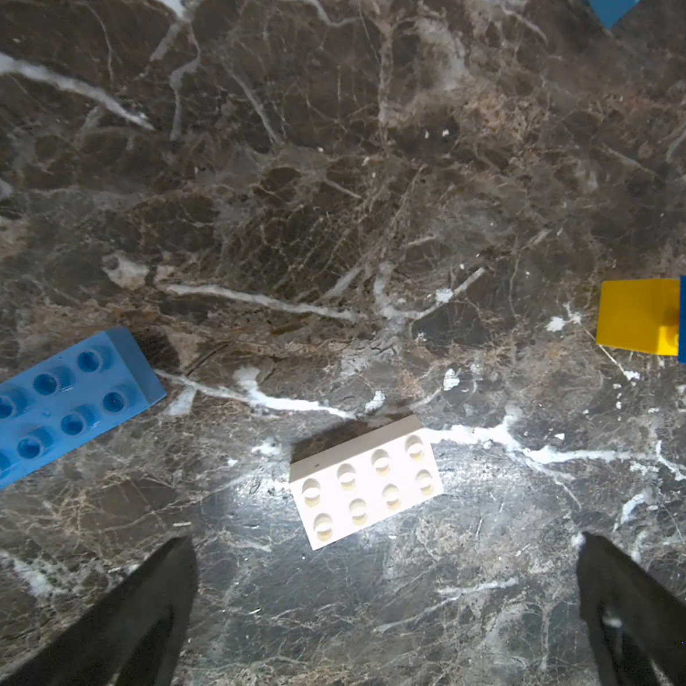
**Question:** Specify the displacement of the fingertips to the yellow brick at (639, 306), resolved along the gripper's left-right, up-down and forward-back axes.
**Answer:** Right 119mm, up 22mm, forward 106mm

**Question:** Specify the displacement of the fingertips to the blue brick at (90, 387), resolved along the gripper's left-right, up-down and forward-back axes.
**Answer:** Left 111mm, up 9mm, forward 60mm

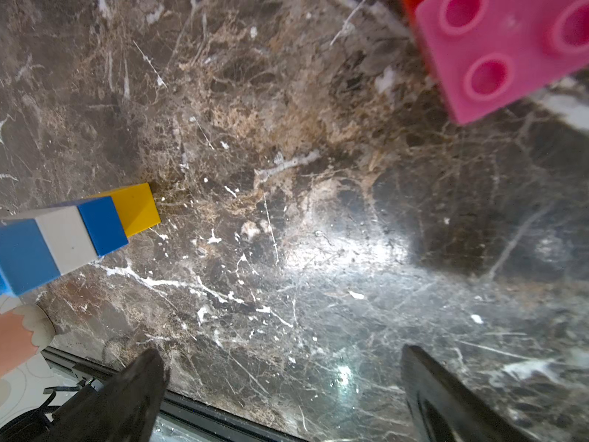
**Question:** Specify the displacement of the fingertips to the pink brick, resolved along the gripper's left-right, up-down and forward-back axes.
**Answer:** Right 51mm, up 96mm, forward 7mm

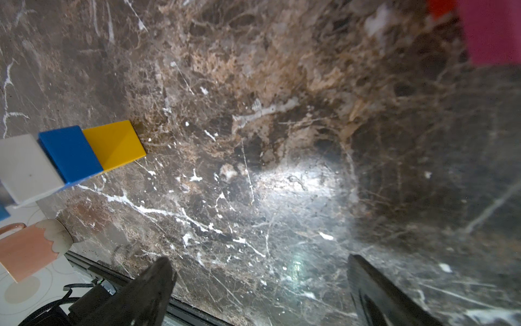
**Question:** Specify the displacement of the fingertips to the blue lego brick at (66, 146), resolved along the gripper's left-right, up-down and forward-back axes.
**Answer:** Left 121mm, up 46mm, forward 41mm

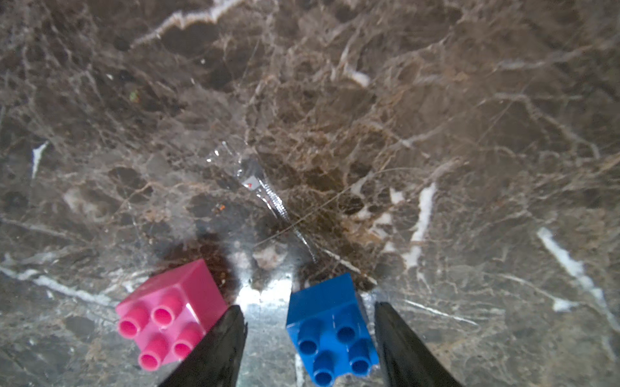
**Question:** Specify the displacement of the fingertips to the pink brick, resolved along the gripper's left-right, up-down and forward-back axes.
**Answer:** Left 58mm, up 7mm, back 5mm

